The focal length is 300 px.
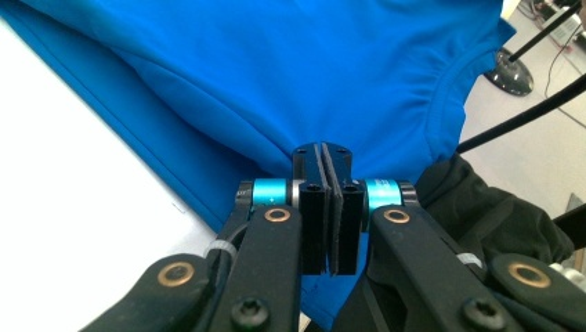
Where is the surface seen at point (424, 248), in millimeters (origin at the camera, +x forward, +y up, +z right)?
(62, -17, 27)

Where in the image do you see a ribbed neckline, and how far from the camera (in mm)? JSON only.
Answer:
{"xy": [442, 104], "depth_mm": 175}

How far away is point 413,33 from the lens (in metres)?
0.202

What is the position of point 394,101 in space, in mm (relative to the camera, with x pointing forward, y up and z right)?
(169, 36, 57)

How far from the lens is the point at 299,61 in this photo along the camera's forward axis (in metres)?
0.172

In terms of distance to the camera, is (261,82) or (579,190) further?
(579,190)

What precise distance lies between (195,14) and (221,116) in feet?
0.257

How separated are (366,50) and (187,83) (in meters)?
0.115

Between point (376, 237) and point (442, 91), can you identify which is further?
point (442, 91)

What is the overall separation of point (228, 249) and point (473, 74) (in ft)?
0.678

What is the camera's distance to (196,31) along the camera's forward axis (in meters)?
0.162

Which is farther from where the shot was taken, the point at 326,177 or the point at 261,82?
the point at 261,82

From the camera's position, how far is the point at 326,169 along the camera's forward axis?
0.100m

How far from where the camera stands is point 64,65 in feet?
0.451

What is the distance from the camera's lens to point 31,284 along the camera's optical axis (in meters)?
0.106

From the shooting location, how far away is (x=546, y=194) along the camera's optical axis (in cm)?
121.9

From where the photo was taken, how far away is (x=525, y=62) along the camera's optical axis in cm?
172.8
